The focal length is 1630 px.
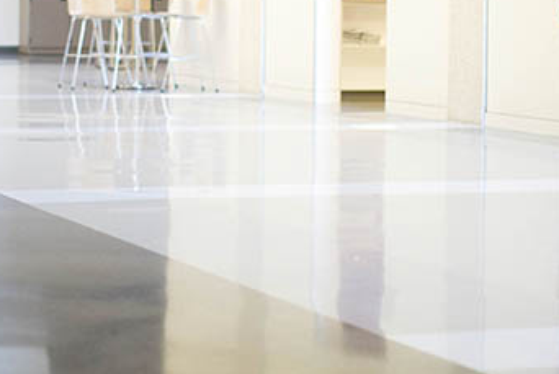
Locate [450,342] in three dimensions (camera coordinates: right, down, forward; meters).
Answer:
(0.51, 0.46, 4.94)

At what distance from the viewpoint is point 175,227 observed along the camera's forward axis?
713 cm

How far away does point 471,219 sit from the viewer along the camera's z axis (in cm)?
761

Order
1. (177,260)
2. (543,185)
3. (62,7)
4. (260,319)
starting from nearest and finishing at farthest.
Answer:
(260,319) < (177,260) < (543,185) < (62,7)

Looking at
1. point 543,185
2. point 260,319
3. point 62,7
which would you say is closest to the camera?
point 260,319

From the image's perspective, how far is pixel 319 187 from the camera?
8.83 m

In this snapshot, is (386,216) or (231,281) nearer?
(231,281)

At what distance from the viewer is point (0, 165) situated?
30.9 ft

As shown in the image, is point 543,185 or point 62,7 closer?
point 543,185

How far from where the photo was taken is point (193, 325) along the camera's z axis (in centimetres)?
504

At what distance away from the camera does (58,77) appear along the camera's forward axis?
19.0 meters

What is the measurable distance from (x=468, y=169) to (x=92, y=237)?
11.9 ft

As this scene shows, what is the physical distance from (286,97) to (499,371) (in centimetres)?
1148

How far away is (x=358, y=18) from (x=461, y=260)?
1056 centimetres

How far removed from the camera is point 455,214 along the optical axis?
7784mm

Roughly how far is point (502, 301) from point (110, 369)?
1726 millimetres

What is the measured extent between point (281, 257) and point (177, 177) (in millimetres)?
2747

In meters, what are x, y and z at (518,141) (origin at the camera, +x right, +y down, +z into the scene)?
(1.70, -0.33, 11.75)

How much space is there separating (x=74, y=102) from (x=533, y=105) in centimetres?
461

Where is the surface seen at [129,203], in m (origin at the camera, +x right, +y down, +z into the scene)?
(-0.73, 0.08, 7.91)

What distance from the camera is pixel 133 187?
860cm

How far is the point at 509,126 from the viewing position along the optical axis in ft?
41.9

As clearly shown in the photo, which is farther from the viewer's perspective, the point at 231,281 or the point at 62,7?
the point at 62,7
